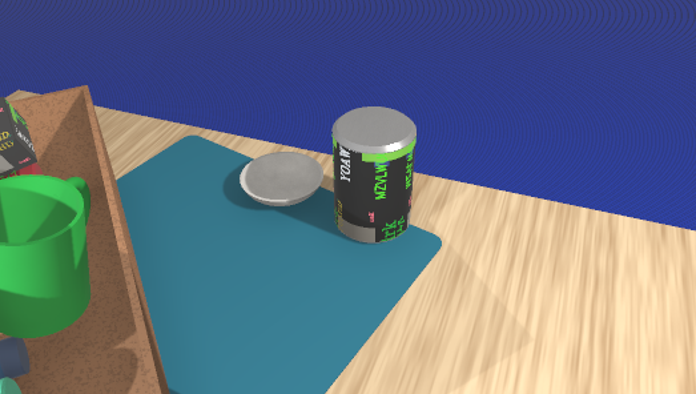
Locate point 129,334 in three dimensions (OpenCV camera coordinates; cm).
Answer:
(-17.8, 11.2, 48.1)

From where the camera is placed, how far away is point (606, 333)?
0.49 meters

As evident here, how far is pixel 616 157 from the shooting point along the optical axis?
6.249ft

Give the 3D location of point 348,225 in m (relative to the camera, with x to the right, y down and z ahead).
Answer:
(-0.001, 0.026, 0.562)

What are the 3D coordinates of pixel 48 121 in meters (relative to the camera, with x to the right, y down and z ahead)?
(-0.296, -0.075, 0.570)

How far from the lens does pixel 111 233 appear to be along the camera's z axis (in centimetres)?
57.6

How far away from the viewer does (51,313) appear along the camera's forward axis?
0.43 m

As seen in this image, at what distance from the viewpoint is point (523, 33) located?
2636 millimetres

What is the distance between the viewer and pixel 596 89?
7.350 feet

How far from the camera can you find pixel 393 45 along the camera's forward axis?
2562 mm

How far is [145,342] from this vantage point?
0.33 metres

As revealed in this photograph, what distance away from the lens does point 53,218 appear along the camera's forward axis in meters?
0.46
